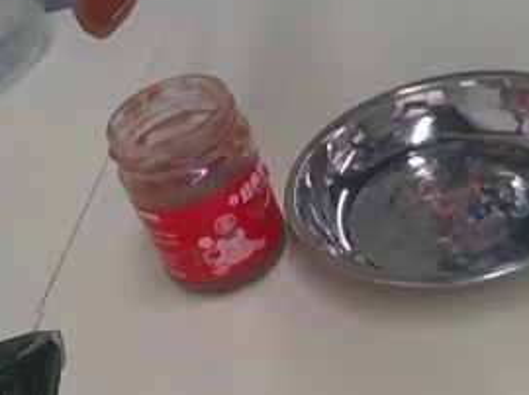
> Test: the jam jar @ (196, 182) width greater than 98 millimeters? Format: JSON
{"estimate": false}
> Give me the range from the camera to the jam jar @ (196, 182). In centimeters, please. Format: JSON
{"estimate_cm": 29.9}
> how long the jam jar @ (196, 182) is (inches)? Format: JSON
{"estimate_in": 3.6}
